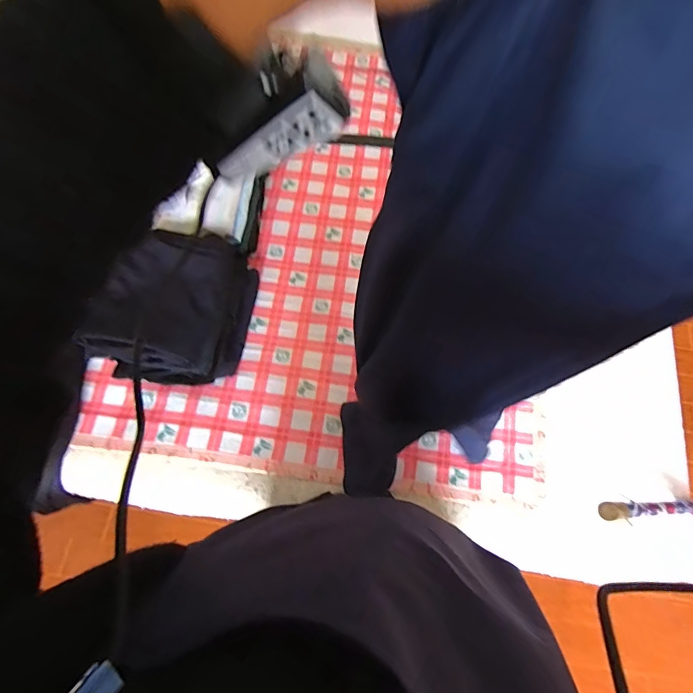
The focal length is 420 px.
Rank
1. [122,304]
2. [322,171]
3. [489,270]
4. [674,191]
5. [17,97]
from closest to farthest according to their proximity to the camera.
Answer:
1. [17,97]
2. [674,191]
3. [489,270]
4. [122,304]
5. [322,171]

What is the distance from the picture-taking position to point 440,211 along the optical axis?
0.277 metres

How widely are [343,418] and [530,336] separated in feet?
1.752

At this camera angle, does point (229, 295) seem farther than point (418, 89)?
Yes

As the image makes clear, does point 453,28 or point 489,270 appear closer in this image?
point 453,28

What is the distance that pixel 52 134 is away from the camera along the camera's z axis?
0.202 metres

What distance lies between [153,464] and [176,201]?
53.4cm

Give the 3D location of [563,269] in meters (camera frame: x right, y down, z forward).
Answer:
(0.144, -0.051, 0.276)

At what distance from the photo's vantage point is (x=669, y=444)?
88.2cm

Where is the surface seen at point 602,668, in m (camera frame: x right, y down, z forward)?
(0.673, 0.844, 1.090)

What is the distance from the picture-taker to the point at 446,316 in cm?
38.7

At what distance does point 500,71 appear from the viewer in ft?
0.648

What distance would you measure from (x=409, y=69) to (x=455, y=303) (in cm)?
20.2

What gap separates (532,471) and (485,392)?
0.476 meters

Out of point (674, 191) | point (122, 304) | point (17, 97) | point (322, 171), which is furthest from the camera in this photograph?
point (322, 171)

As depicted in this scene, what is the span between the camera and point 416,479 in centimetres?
81.4

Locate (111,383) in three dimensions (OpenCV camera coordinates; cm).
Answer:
(-49.5, 7.7, 87.4)

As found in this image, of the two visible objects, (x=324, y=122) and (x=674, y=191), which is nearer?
(x=324, y=122)

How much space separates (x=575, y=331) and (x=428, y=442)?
0.540 m

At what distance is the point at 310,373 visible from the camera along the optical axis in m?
0.891

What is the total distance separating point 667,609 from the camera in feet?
3.921

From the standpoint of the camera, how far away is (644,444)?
870mm

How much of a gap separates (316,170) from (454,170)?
917mm
